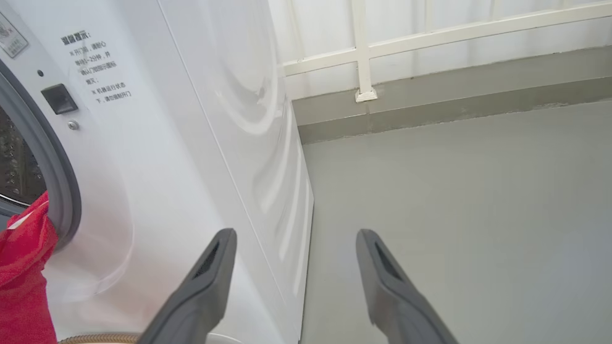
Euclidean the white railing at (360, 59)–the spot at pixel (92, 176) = 36.8 inches
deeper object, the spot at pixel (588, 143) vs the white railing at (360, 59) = the white railing at (360, 59)
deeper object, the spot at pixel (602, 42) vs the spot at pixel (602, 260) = the spot at pixel (602, 42)
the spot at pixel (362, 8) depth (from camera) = 37.8 inches
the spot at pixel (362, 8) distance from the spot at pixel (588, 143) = 28.0 inches
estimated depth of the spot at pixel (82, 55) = 8.0 inches
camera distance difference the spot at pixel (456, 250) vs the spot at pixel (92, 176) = 12.6 inches
